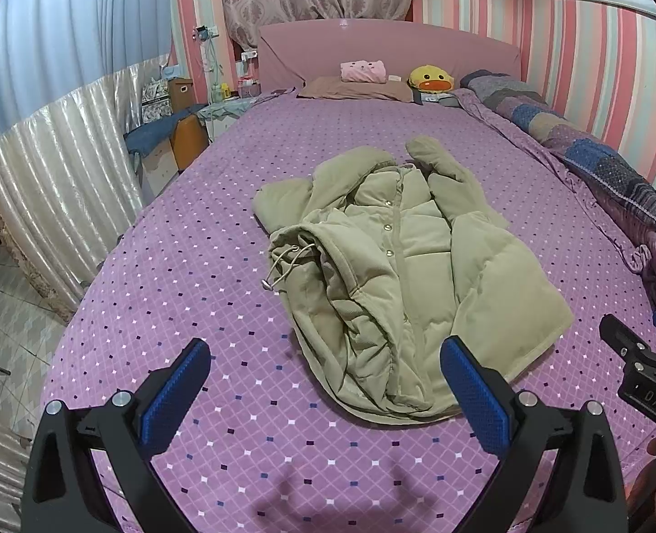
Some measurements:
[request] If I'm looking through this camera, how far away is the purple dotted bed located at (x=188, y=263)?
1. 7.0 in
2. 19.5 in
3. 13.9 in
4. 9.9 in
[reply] 2
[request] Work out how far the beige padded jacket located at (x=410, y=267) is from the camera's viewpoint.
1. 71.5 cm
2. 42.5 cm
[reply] 2
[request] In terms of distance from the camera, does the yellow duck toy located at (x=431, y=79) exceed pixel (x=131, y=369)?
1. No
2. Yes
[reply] 2
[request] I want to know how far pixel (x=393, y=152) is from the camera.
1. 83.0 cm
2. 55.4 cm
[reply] 1
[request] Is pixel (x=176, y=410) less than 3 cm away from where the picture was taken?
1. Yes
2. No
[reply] 2
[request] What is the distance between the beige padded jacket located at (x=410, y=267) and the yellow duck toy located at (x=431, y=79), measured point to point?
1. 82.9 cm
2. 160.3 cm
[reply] 2
